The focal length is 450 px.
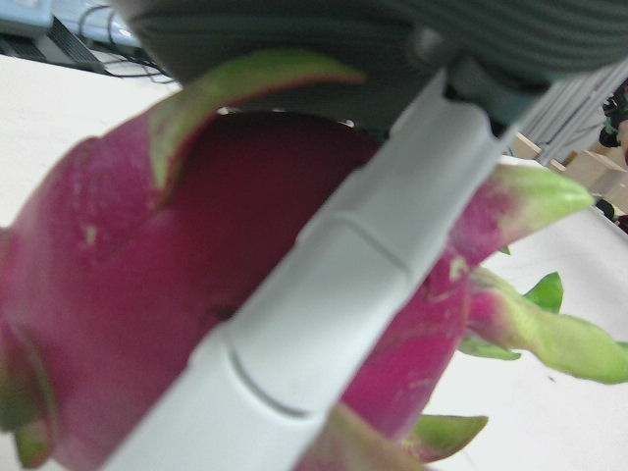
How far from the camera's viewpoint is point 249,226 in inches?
3.54

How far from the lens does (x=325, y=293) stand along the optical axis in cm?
6.7

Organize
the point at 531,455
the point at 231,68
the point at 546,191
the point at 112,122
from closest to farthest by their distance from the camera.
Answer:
1. the point at 231,68
2. the point at 546,191
3. the point at 531,455
4. the point at 112,122

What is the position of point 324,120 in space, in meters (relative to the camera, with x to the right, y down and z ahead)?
(0.002, -0.026, 0.105)

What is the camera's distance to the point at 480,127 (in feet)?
0.235

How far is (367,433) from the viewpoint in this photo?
8.7 cm

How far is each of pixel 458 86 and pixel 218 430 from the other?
63mm

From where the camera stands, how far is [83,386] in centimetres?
9.5

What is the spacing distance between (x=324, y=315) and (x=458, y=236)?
0.165 feet

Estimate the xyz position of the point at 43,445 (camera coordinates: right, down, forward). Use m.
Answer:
(-0.063, 0.049, 0.104)

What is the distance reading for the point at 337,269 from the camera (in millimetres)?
68

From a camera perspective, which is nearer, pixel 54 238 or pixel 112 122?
pixel 54 238

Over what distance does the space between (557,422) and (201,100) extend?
50.1 cm

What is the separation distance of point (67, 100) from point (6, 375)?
0.448 m

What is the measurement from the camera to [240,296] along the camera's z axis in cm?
8.7

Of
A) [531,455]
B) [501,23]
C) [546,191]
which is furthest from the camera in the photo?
[531,455]

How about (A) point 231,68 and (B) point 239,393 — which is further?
(A) point 231,68

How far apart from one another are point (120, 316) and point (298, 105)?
0.058 meters

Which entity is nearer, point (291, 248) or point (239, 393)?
point (239, 393)

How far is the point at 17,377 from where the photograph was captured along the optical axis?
9.9 centimetres

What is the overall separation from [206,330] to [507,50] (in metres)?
0.069

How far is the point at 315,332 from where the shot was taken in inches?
2.62

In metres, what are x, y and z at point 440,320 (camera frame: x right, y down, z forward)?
(0.027, 0.019, 0.099)
